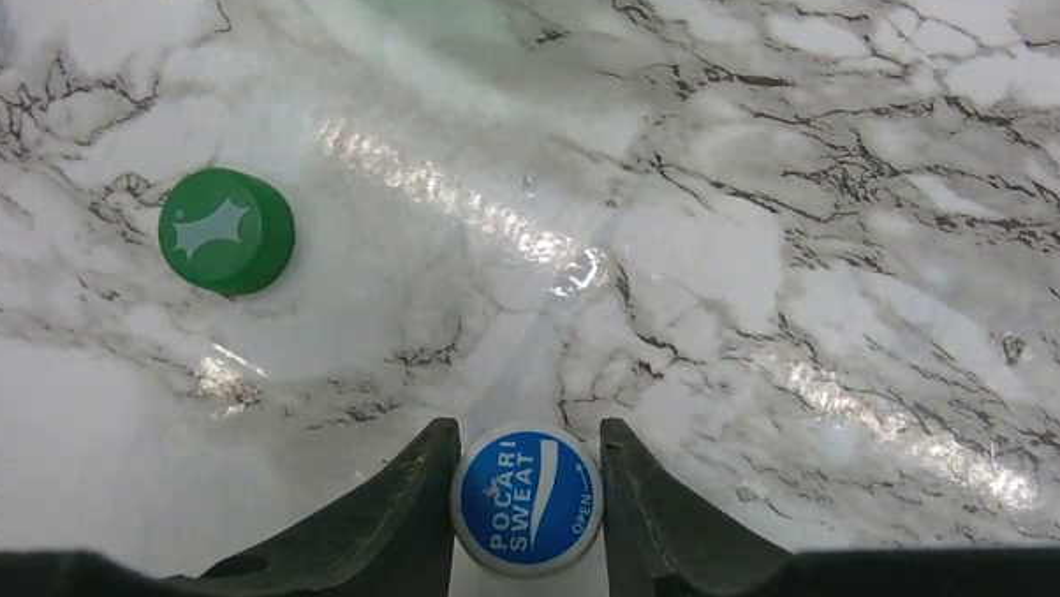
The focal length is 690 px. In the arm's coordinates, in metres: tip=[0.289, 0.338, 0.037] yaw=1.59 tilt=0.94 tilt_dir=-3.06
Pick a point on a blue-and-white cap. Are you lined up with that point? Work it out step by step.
Blue-and-white cap: pixel (527, 499)
Going straight down, the gripper lands at: (529, 438)
Error right in the picture: about 0.002 m
Error up in the picture: about -0.009 m
Picture right, in the arm's axes = (cos(yaw), sin(yaw)) = (cos(1.59), sin(1.59)) = (-0.019, 1.000)
Picture up, in the arm's axes = (-sin(yaw), cos(yaw)) = (-1.000, -0.019)
Move = error right * picture right + error up * picture up = 0.002 * (-0.019, 1.000) + (-0.009) * (-1.000, -0.019) = (0.009, 0.002) m
New position = tip + move = (0.289, 0.338) + (0.009, 0.002) = (0.298, 0.340) m
Distance to move = sqrt(0.009^2 + 0.002^2) = 0.009 m
Lined up (within 0.02 m)? 0.009 < 0.02, so yes
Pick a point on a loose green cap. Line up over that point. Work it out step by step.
Loose green cap: pixel (228, 233)
Going straight down, the gripper lands at: (529, 438)
Error right in the picture: about -0.072 m
Error up in the picture: about 0.048 m
Picture right, in the arm's axes = (cos(yaw), sin(yaw)) = (cos(1.59), sin(1.59)) = (-0.019, 1.000)
Picture up, in the arm's axes = (-sin(yaw), cos(yaw)) = (-1.000, -0.019)
Move = error right * picture right + error up * picture up = -0.072 * (-0.019, 1.000) + 0.048 * (-1.000, -0.019) = (-0.047, -0.073) m
New position = tip + move = (0.289, 0.338) + (-0.047, -0.073) = (0.242, 0.265) m
Distance to move = sqrt((-0.047)^2 + (-0.073)^2) = 0.087 m
Lined up already (within 0.02 m)? 0.087 >= 0.02, so no
